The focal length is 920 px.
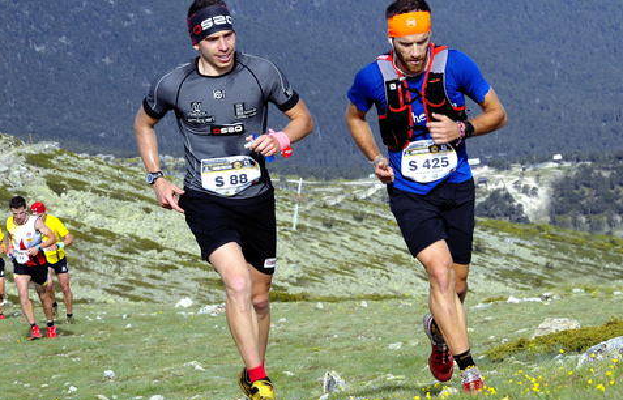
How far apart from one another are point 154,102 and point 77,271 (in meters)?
65.0

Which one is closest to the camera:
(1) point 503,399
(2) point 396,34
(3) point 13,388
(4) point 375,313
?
(1) point 503,399

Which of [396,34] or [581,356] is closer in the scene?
[396,34]

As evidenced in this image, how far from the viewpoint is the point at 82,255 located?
78.9m

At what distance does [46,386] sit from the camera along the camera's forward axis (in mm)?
20243

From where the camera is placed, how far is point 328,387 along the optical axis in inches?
567

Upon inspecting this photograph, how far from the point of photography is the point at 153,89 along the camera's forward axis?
35.4ft

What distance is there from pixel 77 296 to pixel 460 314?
5521cm

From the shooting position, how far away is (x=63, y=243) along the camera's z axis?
985 inches

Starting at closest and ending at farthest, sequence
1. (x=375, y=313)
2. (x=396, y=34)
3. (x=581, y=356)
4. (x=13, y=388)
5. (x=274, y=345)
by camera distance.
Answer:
(x=396, y=34), (x=581, y=356), (x=13, y=388), (x=274, y=345), (x=375, y=313)

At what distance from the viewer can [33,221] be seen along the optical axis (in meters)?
23.5

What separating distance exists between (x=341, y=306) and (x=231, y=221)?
82.4ft

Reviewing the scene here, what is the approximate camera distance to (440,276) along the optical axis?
10.2 metres

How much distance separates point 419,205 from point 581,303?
19714 mm

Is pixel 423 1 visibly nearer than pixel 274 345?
Yes

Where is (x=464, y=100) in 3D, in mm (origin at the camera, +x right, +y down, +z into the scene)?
(1717, -1123, 10366)

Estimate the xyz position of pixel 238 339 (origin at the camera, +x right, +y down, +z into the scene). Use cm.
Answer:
(-83, 157, 1044)

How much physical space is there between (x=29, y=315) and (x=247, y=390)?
55.5ft

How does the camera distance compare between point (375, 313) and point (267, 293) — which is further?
point (375, 313)

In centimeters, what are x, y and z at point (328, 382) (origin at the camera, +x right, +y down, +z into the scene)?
(27, 288, 1456)

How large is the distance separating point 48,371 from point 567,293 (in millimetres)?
22825

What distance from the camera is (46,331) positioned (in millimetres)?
27497

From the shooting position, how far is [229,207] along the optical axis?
1064 cm
